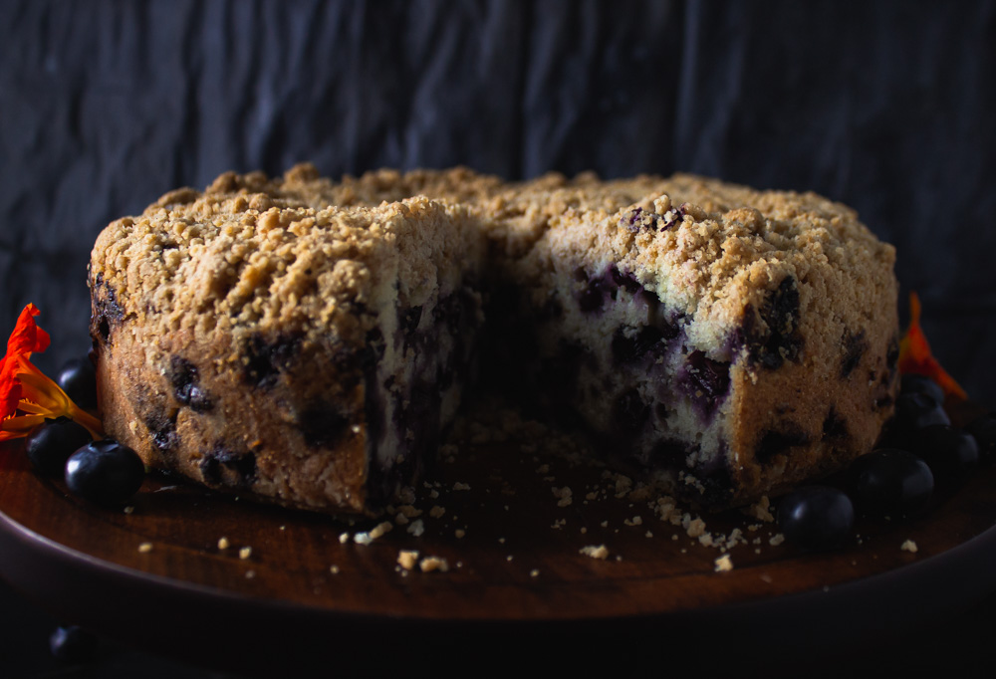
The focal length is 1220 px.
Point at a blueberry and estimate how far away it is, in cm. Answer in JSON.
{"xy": [891, 482], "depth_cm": 27.3}
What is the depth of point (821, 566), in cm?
25.4
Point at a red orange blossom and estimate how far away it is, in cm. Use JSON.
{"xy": [923, 356], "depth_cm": 35.3}
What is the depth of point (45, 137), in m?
0.41
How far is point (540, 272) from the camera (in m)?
0.33
